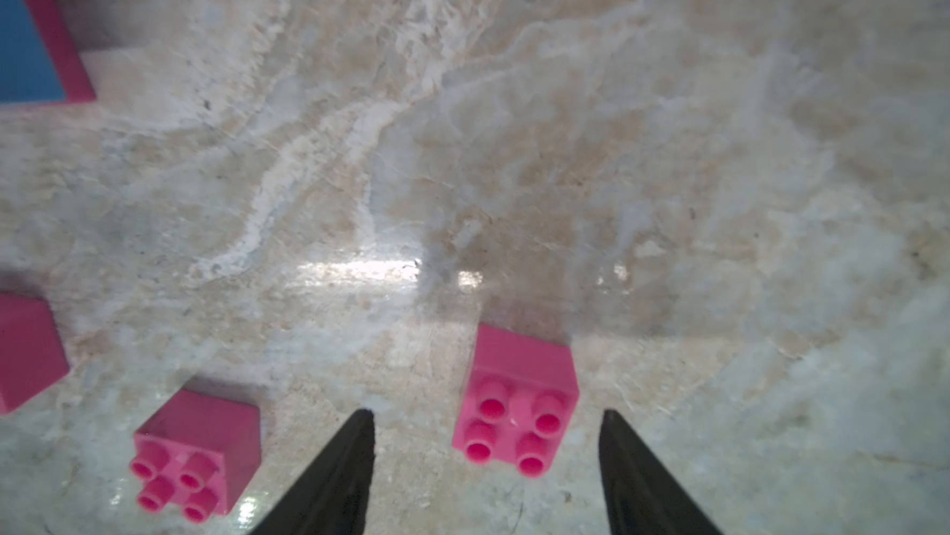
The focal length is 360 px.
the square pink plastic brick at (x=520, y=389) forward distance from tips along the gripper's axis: 9 mm
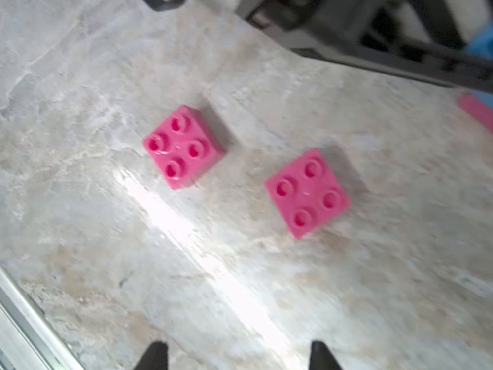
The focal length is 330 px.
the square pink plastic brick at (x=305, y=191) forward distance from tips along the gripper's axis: 79 mm
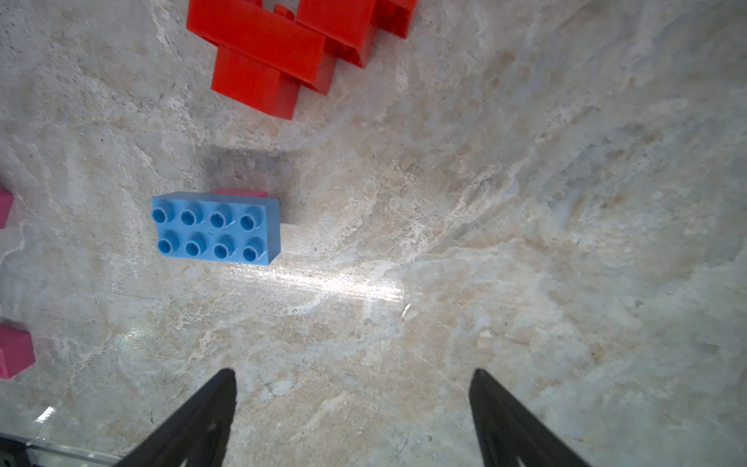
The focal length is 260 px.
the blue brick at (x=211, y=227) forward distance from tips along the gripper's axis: 64 mm
